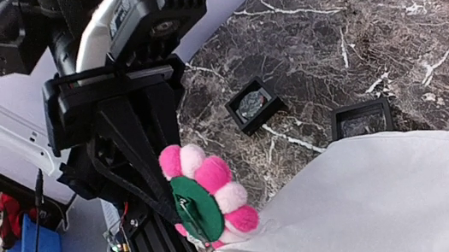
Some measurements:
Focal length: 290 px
**check: width of the pink petal at (214, 174) < 4 cm? Return JSON.**
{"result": true}

